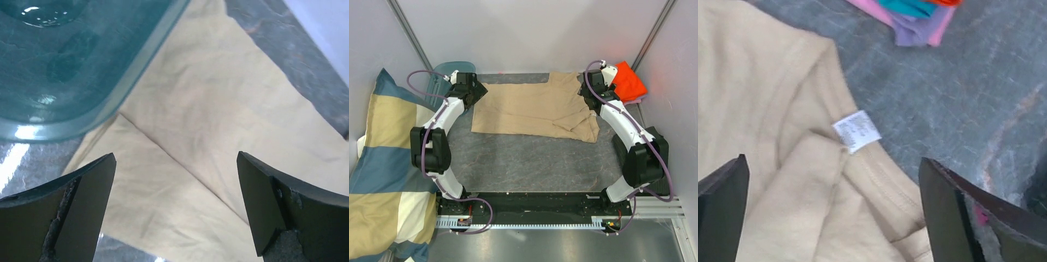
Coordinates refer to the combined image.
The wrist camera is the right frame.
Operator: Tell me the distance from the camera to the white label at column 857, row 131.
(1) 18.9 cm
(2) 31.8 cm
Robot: 2
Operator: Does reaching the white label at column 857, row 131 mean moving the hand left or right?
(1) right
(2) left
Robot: 1
